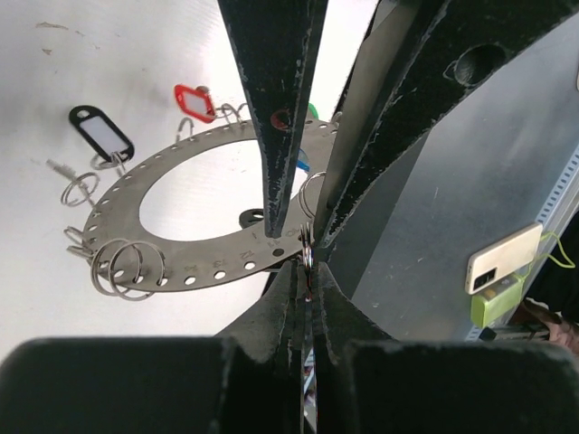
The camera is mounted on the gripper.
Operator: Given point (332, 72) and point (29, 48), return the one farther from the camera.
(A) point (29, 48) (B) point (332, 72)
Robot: B
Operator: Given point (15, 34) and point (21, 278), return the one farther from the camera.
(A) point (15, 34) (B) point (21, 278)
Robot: B
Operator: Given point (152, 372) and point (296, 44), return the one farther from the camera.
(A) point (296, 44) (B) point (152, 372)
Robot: A
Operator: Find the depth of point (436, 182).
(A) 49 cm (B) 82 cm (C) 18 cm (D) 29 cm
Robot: A
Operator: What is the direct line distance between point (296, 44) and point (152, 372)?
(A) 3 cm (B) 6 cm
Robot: B
